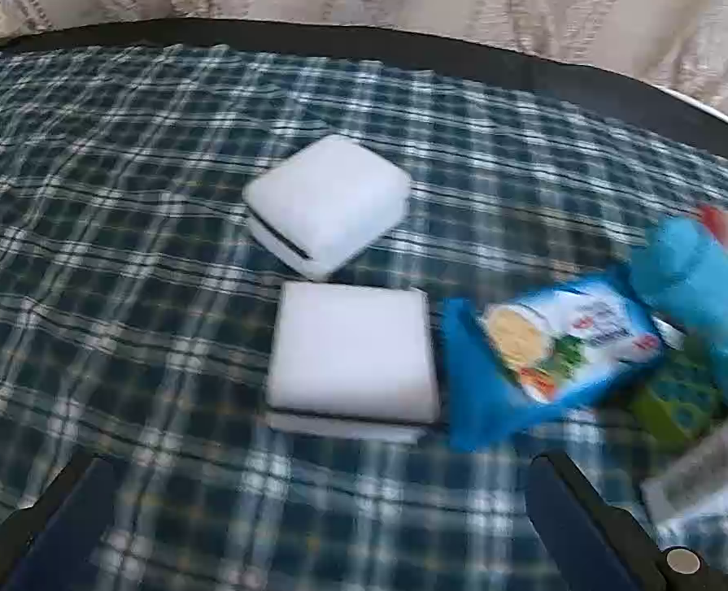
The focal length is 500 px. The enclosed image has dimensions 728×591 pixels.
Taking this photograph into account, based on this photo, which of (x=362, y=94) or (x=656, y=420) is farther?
(x=362, y=94)

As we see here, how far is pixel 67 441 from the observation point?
149 millimetres

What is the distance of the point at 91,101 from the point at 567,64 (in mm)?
383

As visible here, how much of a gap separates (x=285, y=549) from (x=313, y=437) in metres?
0.040

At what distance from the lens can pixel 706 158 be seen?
33.7cm

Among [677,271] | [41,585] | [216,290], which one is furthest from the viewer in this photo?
[216,290]

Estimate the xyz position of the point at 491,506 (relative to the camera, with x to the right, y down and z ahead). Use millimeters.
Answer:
(44, 71, 155)

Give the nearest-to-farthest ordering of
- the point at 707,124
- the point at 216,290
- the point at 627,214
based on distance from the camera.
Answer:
the point at 216,290 < the point at 627,214 < the point at 707,124

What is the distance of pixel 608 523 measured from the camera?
76 mm

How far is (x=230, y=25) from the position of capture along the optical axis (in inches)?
14.51

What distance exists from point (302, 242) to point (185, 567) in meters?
0.125

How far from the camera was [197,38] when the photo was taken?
349 mm

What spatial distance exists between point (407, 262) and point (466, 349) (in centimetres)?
5.8

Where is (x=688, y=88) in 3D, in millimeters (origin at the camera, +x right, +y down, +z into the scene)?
(310, -196, 372)

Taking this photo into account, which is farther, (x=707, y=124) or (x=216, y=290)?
(x=707, y=124)

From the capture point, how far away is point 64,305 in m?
0.185

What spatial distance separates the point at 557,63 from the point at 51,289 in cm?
41.5

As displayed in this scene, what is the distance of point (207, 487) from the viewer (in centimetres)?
14.9

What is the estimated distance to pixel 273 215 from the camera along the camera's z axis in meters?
0.196

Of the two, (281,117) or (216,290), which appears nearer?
(216,290)

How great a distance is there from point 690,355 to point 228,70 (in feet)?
1.079

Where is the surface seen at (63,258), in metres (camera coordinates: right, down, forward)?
(-0.138, -0.018, 0.201)

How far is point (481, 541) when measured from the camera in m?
0.147
